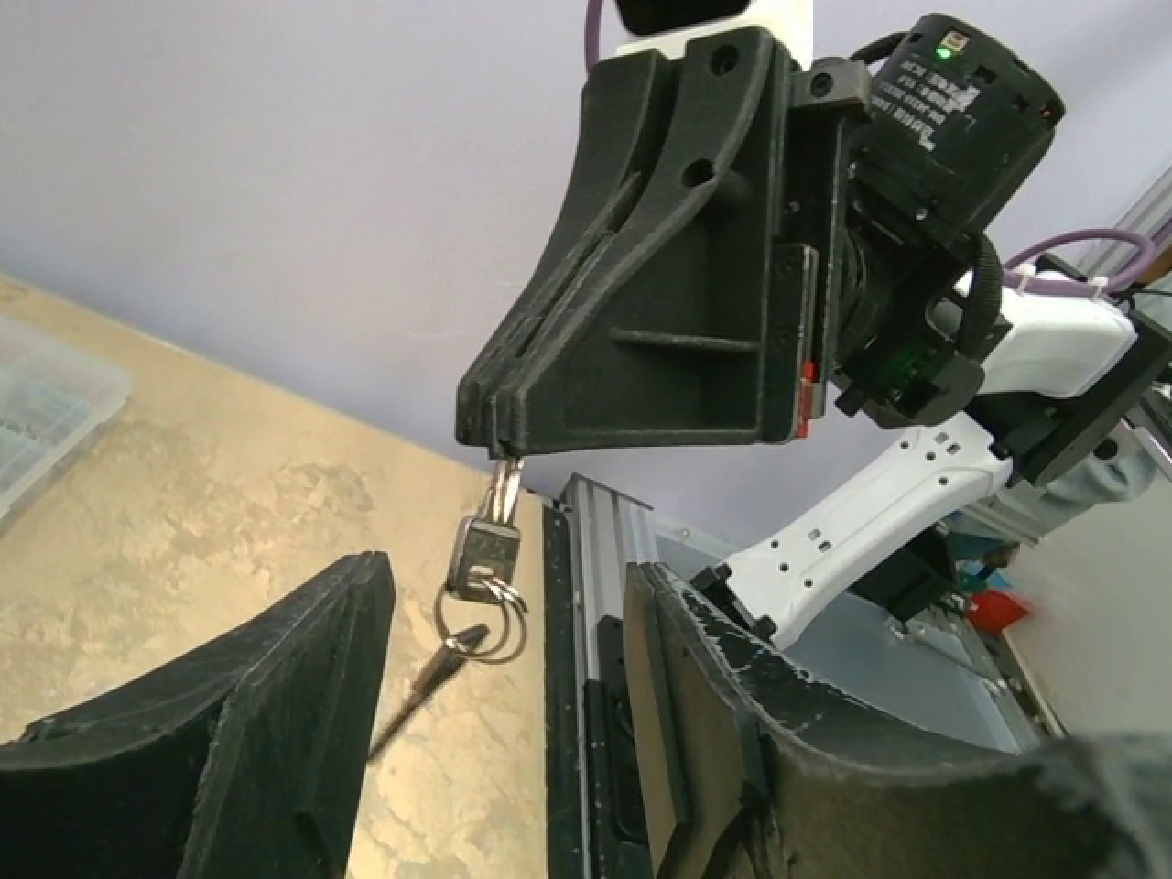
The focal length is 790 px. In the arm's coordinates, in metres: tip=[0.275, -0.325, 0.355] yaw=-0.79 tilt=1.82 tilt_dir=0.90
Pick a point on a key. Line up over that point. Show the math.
Key: at (488, 546)
Where the gripper would land: (500, 582)
Offset right in the image ≈ -0.005 m
Offset up in the image ≈ 0.004 m
Image right, in the arm's axes = (cos(yaw), sin(yaw)) = (cos(-0.79), sin(-0.79)) = (0.704, -0.710)
Image up, in the arm's axes = (-sin(yaw), cos(yaw)) = (0.710, 0.704)
Move = offset right * image right + offset up * image up = -0.005 * (0.704, -0.710) + 0.004 * (0.710, 0.704) = (-0.001, 0.006) m
New position = tip + move = (0.275, -0.325) + (-0.001, 0.006) = (0.274, -0.319) m
Distance to move = sqrt((-0.001)^2 + 0.006^2) = 0.006 m
Lined up already (within 0.02 m)? 0.006 < 0.02, so yes
